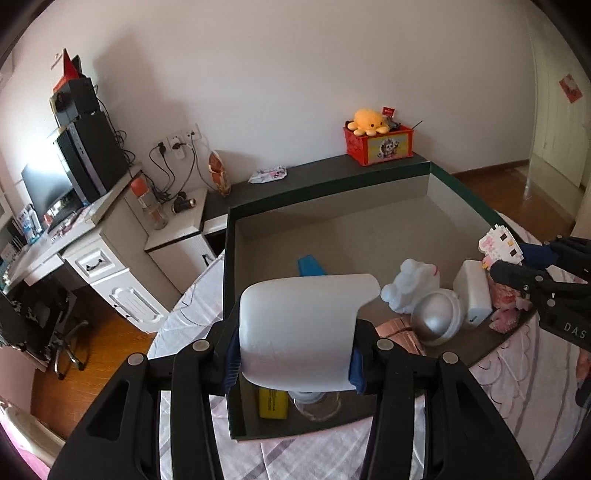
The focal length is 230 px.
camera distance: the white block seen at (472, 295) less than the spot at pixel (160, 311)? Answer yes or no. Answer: Yes.
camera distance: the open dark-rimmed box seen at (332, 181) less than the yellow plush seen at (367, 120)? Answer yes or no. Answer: Yes.
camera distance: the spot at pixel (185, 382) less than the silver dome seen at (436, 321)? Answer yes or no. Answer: Yes.
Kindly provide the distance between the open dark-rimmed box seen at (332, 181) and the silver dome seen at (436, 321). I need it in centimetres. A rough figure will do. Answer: 19cm.
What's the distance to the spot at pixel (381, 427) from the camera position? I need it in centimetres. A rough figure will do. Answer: 4cm.
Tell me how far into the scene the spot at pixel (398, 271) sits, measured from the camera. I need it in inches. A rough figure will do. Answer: 8in.
